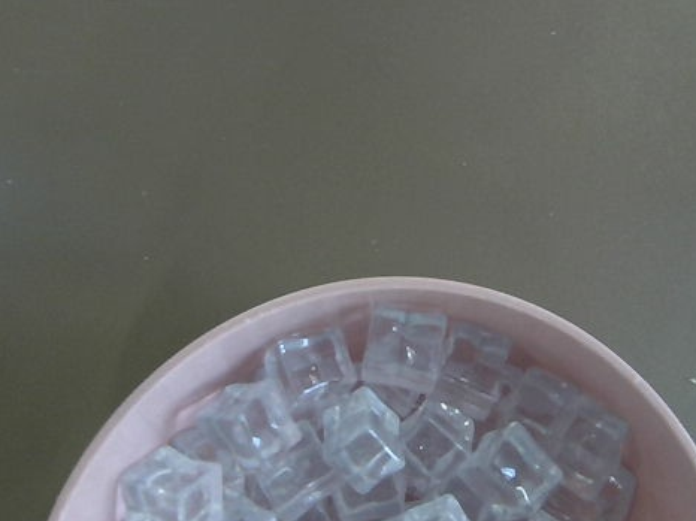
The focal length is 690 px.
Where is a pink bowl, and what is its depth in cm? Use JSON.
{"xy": [678, 520], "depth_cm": 21.7}
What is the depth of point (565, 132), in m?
0.316
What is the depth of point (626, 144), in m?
0.318
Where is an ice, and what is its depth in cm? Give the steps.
Position in the image: (171, 491)
Edge pixels: (121, 480), (221, 517)
Size in pixels = sqrt((221 - 121)**2 + (517 - 480)**2) = 107 px
True size ~ 3.2 cm
Depth = focal length * true size / size in pixels = 690 * 3.2 / 107 = 20.6 cm
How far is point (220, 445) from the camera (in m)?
0.223
